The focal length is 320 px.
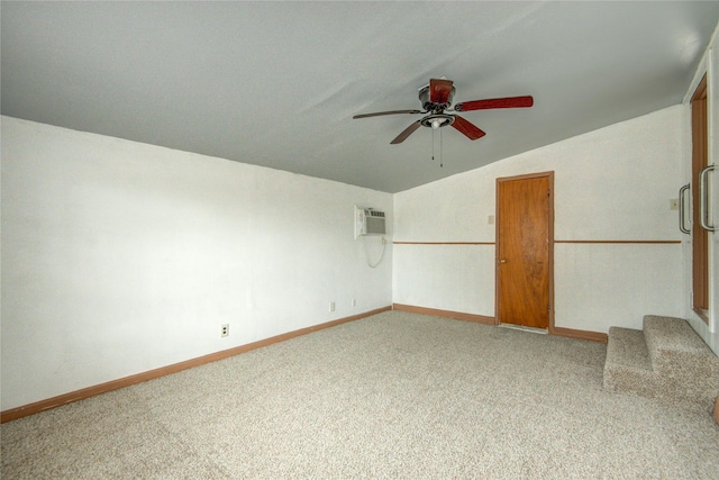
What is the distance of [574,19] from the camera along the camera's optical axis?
6.14 ft

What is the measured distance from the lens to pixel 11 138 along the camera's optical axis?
2090 mm

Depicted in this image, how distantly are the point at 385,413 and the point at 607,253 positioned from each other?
10.8ft

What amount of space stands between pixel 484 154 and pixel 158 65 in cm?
361

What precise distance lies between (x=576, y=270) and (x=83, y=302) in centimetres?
496

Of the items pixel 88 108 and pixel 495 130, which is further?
pixel 495 130

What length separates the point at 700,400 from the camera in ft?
7.18

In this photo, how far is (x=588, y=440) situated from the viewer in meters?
1.85

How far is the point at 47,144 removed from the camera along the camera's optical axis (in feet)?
7.34

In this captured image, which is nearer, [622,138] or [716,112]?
[716,112]

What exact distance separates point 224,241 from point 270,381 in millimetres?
1445

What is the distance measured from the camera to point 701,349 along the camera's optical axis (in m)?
2.28

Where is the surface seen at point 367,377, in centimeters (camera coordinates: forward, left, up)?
(274, -7, -118)

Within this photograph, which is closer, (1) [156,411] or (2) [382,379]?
(1) [156,411]

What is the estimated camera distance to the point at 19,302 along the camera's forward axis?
83.0 inches

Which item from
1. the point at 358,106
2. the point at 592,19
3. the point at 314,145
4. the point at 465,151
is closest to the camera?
the point at 592,19

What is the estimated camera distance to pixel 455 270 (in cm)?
487

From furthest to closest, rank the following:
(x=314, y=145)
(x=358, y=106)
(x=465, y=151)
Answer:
(x=465, y=151), (x=314, y=145), (x=358, y=106)

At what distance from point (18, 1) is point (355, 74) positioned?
157 cm

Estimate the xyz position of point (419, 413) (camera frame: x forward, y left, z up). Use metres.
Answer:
(2.15, -0.41, -1.17)

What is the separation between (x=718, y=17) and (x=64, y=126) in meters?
4.45

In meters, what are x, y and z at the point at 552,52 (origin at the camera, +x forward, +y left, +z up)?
(2.14, -1.30, 1.26)

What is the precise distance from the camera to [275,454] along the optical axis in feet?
5.69
